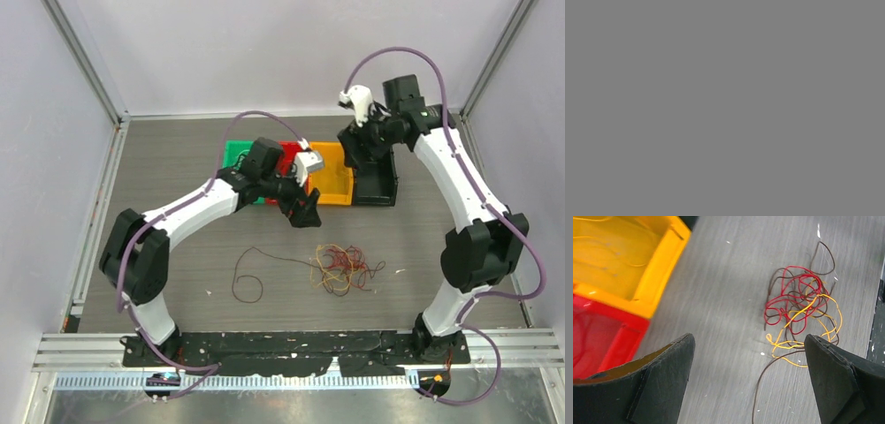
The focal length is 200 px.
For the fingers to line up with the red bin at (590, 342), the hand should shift 192 mm left.
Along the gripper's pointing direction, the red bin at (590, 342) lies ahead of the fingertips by 42 mm.
